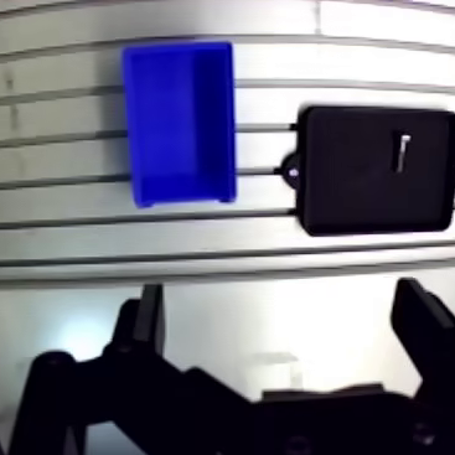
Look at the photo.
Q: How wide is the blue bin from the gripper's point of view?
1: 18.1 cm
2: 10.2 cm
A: 2
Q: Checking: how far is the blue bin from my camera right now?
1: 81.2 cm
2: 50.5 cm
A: 2
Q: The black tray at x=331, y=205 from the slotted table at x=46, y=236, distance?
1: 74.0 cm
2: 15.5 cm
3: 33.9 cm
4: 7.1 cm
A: 3
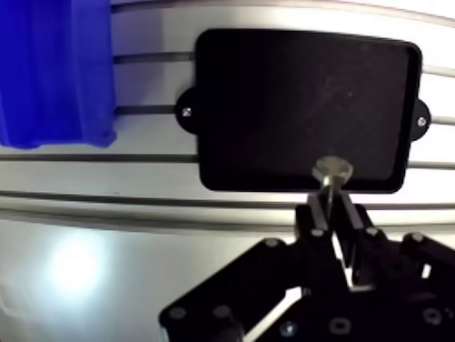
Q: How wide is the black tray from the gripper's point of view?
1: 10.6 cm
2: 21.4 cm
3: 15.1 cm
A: 3
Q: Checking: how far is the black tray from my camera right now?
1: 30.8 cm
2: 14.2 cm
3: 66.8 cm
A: 1
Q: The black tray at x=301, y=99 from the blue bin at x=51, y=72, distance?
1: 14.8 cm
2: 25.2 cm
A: 2
